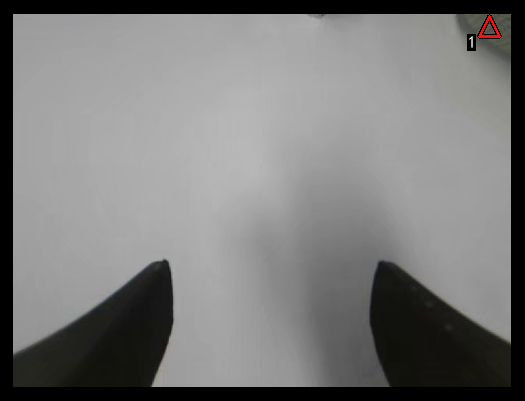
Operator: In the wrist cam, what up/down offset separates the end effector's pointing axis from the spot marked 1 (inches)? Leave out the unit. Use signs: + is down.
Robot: -3.2
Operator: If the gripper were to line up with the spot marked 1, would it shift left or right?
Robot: right
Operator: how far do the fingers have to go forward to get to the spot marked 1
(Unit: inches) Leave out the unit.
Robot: 7.4
